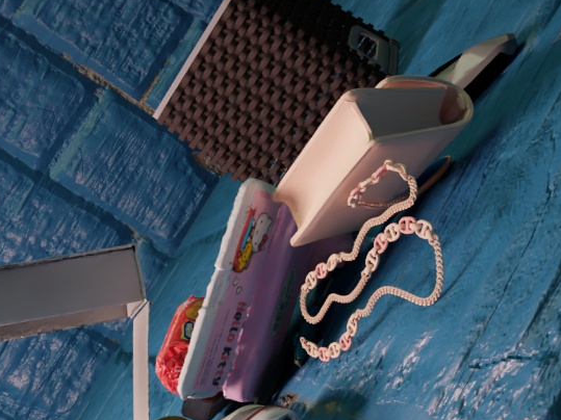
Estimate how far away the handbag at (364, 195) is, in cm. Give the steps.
Edges: (385, 78), (337, 356)
Actual span ≈ 22.8 cm
Apparent span = √((385 - 337)² + (356 - 78)²) = 282 px
Focal length ≈ 960 px
Distance from the camera = focal length · actual span / apparent span = 960 · 22.8 / 282 = 77.6 cm
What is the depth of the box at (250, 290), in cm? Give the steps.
Edges: (271, 186), (202, 399)
Actual span ≈ 20.4 cm
Apparent span = √((271 - 202)² + (399 - 186)²) = 224 px
Distance from the camera = focal length · actual span / apparent span = 960 · 20.4 / 224 = 87.4 cm
